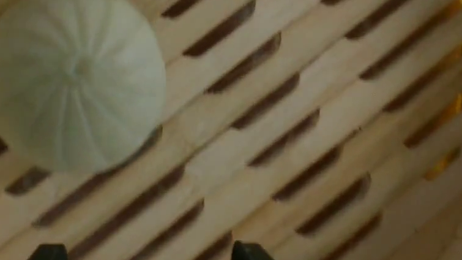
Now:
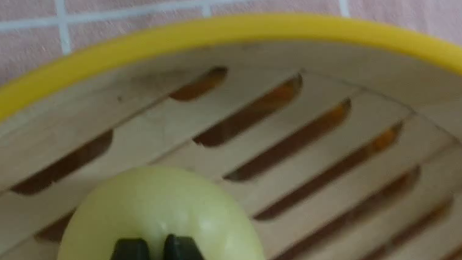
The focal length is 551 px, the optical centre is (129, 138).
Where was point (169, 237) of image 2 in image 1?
on the gripper
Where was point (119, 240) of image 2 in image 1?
on the gripper
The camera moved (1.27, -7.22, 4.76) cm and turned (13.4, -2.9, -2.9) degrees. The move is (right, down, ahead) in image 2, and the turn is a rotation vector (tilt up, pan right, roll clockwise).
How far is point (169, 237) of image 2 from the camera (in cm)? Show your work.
Match in image 1: it moves with the camera, so can't triangulate
Depth by eye ≈ 11.5 cm
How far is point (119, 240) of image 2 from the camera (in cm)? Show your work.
Match in image 1: it moves with the camera, so can't triangulate
Depth by eye ≈ 11.5 cm
